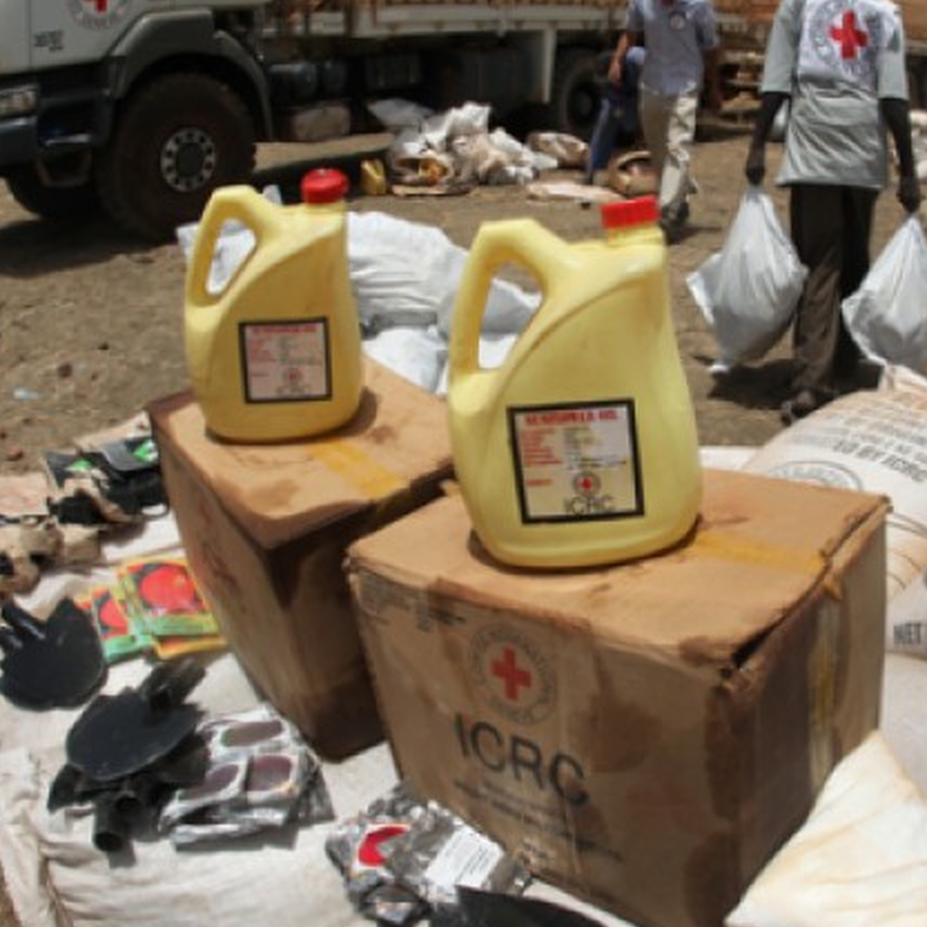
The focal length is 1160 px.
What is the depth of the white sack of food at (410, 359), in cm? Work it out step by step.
Opposite edges: (363, 341), (445, 388)
Real size ≈ 24.9 cm
Size in pixels = √((445 - 363)² + (388 - 341)²) = 95 px
Depth = focal length × real size / size in pixels = 1160 × 24.9 / 95 = 304.0 cm
